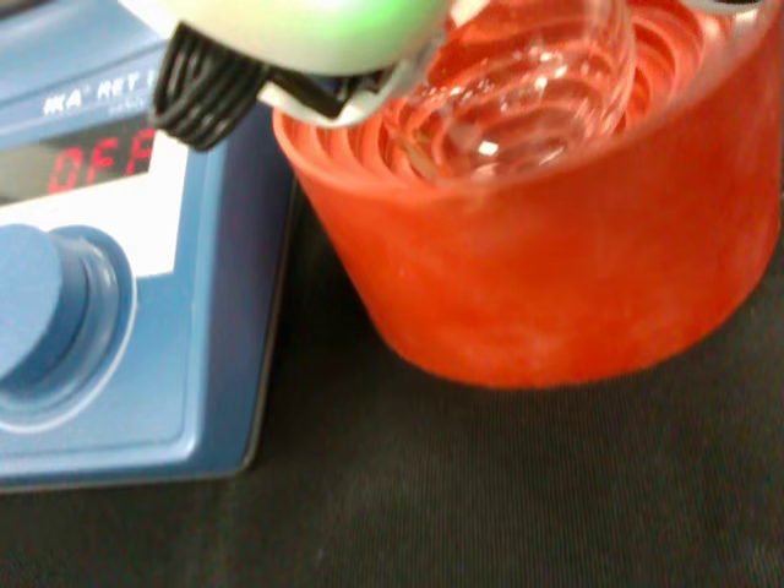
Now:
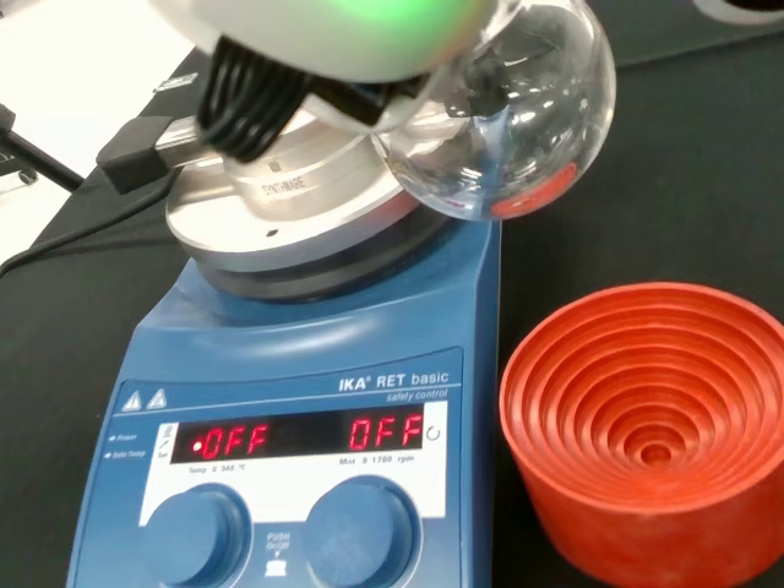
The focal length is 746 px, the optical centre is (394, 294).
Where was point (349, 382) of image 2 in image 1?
[59, 101]
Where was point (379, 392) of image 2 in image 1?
[99, 106]
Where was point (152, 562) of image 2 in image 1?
out of view
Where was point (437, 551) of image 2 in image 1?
[156, 323]
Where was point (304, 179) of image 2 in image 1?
out of view
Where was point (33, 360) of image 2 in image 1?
out of view
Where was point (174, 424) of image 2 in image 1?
out of view
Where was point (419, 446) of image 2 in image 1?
[146, 172]
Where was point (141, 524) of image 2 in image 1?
out of view
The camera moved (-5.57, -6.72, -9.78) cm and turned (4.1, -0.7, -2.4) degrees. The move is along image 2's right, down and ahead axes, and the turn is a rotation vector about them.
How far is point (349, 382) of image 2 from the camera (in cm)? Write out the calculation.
In image 1: (59, 101)
Lens distortion: small
Without the rotation = (59, 101) rotated by (-4.1, 0.7, 2.4) degrees = (82, 145)
Shift in x = 82 - 349 = -267 px
Pixels from centre = 82 - 394 = -312 px
Depth = (focal length × move right - pixels from centre × move ahead) / shift = (746 × (-5.57) - (-312) × (-9.78)) / (-267) = (-4155.22 - 3051.36) / (-267) = -7206.58 / (-267) = 27.0 cm
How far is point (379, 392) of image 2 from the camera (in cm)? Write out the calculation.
In image 1: (99, 106)
Lens distortion: small
Without the rotation = (99, 106) rotated by (-4.1, 0.7, 2.4) degrees = (121, 151)
Shift in x = 121 - 379 = -258 px
Pixels from centre = 121 - 394 = -273 px
Depth = (focal length × move right - pixels from centre × move ahead) / shift = (746 × (-5.57) - (-273) × (-9.78)) / (-258) = (-4155.22 - 2669.94) / (-258) = -6825.16 / (-258) = 26.5 cm
